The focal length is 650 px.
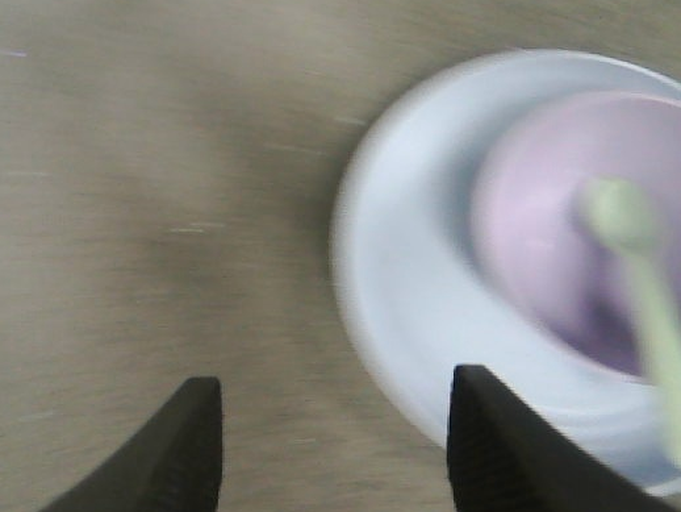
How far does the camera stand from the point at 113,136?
0.408m

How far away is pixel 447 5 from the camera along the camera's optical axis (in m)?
0.390

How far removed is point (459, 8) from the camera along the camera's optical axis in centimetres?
38.8

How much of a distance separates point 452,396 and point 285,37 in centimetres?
33.0

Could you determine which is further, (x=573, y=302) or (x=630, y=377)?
(x=573, y=302)

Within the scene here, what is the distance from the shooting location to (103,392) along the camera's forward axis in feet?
1.204

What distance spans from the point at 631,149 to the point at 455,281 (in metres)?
0.112

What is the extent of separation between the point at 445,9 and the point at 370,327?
0.656 feet

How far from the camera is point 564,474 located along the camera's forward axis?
0.082m

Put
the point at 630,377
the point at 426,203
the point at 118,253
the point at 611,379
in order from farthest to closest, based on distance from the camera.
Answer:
the point at 118,253, the point at 426,203, the point at 611,379, the point at 630,377

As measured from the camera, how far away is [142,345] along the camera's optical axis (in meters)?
0.370

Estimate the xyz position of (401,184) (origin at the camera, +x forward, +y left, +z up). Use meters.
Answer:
(0.346, -0.033, 0.038)

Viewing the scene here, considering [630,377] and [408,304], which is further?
[408,304]

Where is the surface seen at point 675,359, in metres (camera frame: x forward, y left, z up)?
(0.282, -0.143, -0.044)

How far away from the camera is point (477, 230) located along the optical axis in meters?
0.345

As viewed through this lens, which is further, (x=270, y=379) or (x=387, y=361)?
(x=270, y=379)

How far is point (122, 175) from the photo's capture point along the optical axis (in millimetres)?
400

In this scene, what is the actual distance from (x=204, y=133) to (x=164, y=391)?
0.511ft

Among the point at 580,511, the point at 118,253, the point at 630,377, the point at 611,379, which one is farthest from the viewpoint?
the point at 118,253

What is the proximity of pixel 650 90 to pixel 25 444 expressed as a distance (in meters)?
0.388

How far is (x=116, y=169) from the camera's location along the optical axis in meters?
0.402

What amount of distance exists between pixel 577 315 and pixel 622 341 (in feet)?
0.077

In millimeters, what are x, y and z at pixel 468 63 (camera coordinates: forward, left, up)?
(379, -75, 112)
